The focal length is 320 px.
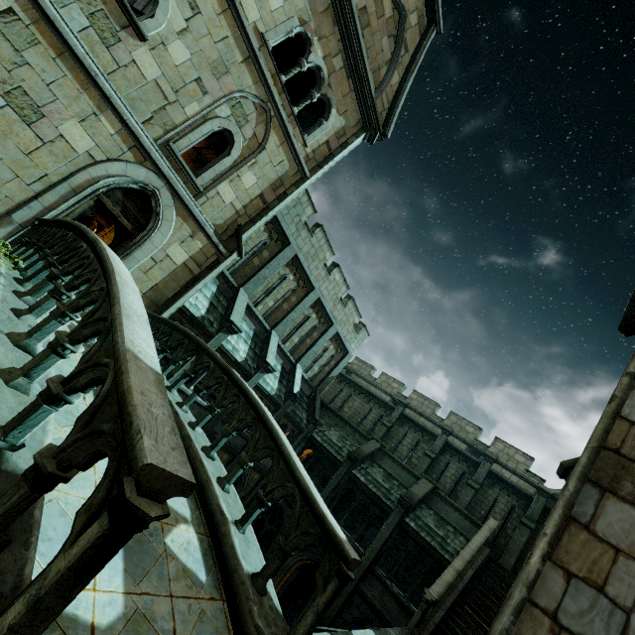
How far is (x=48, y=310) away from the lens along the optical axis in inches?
147

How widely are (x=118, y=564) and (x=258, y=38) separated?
500 inches

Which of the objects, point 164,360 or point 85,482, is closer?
point 85,482

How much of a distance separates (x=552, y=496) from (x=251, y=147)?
2231 cm

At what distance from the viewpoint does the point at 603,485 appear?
2908mm

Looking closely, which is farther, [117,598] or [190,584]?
[190,584]

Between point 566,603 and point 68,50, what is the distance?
1198 centimetres

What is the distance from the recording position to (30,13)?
21.4 ft

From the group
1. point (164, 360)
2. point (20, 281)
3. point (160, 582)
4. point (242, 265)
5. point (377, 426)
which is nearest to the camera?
point (160, 582)

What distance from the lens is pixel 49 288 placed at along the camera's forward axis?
4.20 meters

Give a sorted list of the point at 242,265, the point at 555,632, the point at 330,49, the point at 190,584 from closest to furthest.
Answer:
the point at 555,632
the point at 190,584
the point at 330,49
the point at 242,265

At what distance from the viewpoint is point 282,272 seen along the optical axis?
53.8ft

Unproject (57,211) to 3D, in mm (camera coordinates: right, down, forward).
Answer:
(-6386, -2591, 7785)

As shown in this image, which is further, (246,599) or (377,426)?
(377,426)

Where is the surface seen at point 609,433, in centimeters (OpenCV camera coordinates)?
(288, 114, 313)

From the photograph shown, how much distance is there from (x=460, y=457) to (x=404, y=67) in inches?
838

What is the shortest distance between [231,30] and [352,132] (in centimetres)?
568

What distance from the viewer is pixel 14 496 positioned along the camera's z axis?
1740 mm

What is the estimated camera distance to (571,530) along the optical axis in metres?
2.80

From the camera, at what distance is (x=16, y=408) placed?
2500 millimetres

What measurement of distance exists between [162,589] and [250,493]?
17.4m

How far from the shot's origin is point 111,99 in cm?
769

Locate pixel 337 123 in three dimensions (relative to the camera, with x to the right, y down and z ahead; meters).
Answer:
(0.81, -7.68, 12.58)
